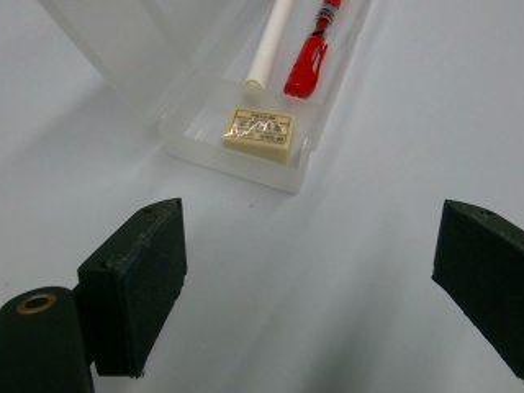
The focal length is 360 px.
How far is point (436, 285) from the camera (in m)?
0.149
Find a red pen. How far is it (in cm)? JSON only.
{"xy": [302, 79], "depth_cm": 19.9}
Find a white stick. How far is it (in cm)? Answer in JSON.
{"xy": [269, 45], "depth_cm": 21.4}
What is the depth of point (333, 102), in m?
0.204
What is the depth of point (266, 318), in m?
0.142
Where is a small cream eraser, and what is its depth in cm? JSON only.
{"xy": [259, 130], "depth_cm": 17.7}
